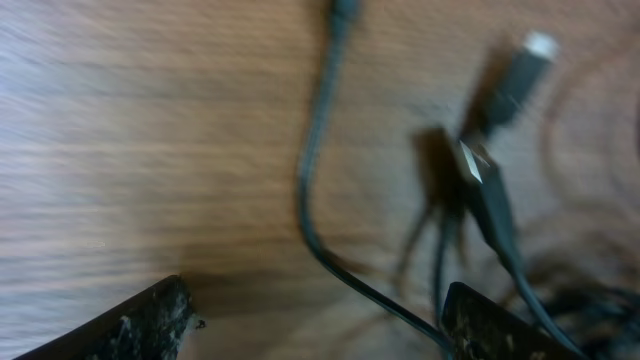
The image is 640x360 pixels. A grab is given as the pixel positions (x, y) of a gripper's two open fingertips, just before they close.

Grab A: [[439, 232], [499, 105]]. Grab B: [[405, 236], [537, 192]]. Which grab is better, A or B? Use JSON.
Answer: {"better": "B", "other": "finger_hits_object"}

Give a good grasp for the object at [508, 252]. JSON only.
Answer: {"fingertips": [[421, 203], [515, 184]]}

